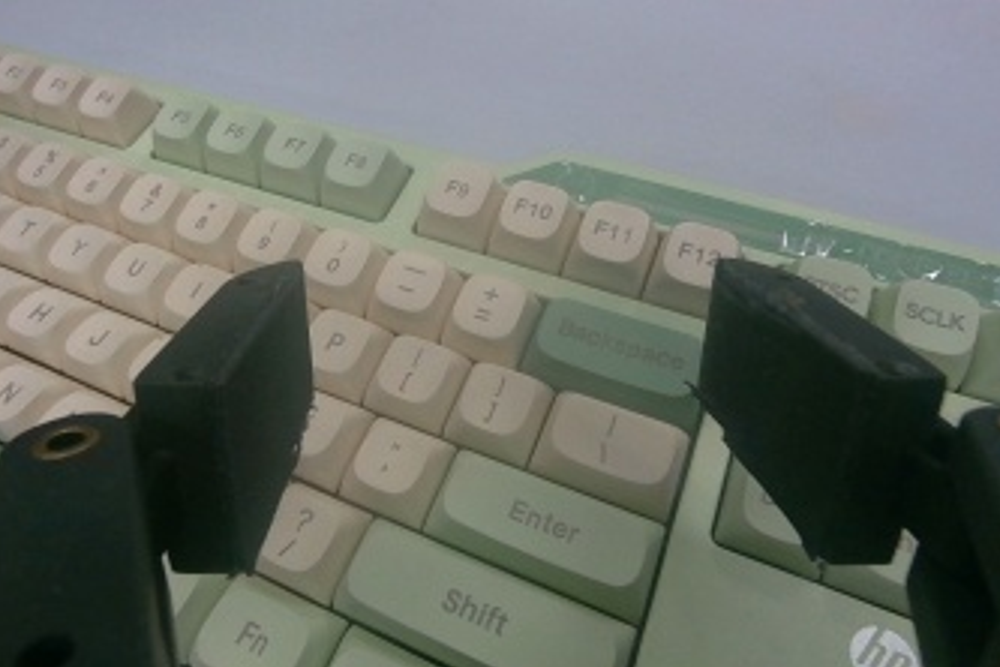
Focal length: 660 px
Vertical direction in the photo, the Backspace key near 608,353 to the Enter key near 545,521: down.
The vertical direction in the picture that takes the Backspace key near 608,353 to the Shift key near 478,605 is down.
